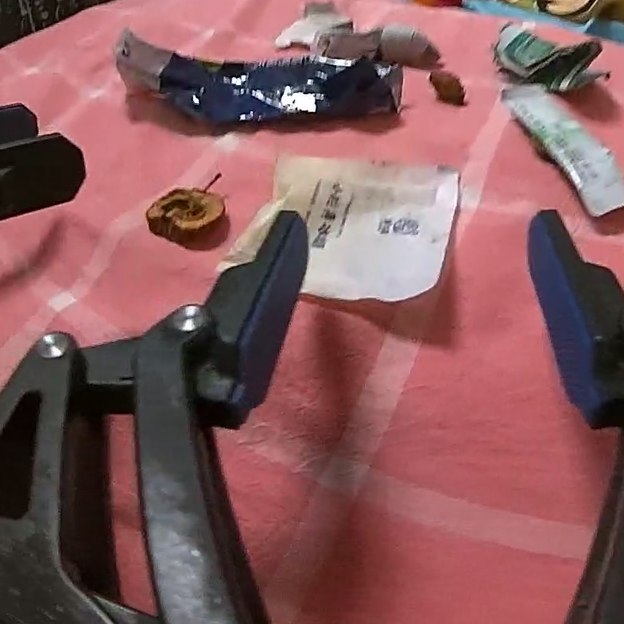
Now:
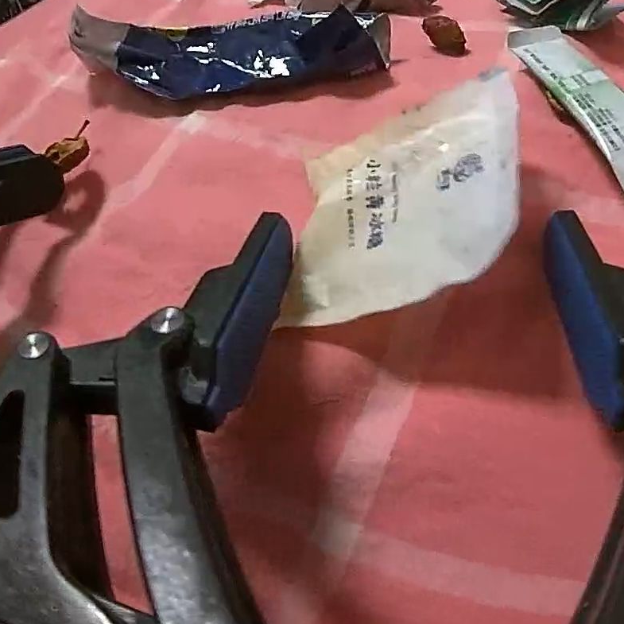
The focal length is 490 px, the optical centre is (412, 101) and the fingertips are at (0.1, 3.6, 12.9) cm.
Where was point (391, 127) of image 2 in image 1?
[401, 158]
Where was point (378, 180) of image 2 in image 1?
[391, 193]
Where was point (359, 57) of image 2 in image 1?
[376, 100]
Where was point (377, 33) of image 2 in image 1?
[393, 82]
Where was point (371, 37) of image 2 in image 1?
[387, 84]
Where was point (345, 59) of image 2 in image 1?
[364, 100]
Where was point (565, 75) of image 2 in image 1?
[546, 123]
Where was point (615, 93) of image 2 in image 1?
[587, 138]
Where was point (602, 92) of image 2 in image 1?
[576, 137]
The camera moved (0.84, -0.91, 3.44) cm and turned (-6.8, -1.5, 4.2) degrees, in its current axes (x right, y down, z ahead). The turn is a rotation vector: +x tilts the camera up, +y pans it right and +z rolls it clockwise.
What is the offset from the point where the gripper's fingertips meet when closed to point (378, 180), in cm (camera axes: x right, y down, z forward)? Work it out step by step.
In image 1: (391, 193)
Lens distortion: small
Corrected for the turn = (391, 193) rotated by (6.8, 1.5, -4.2) degrees = (409, 135)
Shift in y = 135 - 180 = -45 px
Pixels from centre = 135 - 101 = 34 px
Depth = (focal length * move down - pixels from centre * move ahead) / shift = (490 * (-0.91) - 34 * 3.44) / (-45) = (-445.9 - 116.96) / (-45) = -562.86 / (-45) = 12.5 cm
Right of the camera = (x - centre x) * depth / focal length = (378 - 412) * 12.5 / 490 = -0.9 cm
Down from the camera = (y - centre y) * depth / focal length = (180 - 101) * 12.5 / 490 = 2.0 cm
From the fingertips = (right, down, depth) - fingertips = (-0.9, 2.0, 12.5) - (0.1, 3.6, 12.9) = (-1.0, -1.6, -0.4) cm
Between the fingers? maybe
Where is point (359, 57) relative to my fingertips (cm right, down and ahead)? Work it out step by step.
In image 1: (376, 100)
Lens distortion: small
Corrected for the turn = (376, 100) rotated by (6.8, 1.5, -4.2) degrees = (387, 44)
Shift in x = 387 - 359 = 28 px
Pixels from centre = 387 - 412 = -25 px
Depth = (focal length * move right - pixels from centre * move ahead) / shift = (490 * 0.84 - (-25) * 3.44) / 28 = (411.6 - (-86)) / 28 = 497.6 / 28 = 17.8 cm
Right of the camera = (x - centre x) * depth / focal length = (359 - 412) * 17.8 / 490 = -1.9 cm
Down from the camera = (y - centre y) * depth / focal length = (57 - 101) * 17.8 / 490 = -1.6 cm
From the fingertips = (right, down, depth) - fingertips = (-1.9, -1.6, 17.8) - (0.1, 3.6, 12.9) = (-2.0, -5.2, 4.9) cm
Between the fingers? no
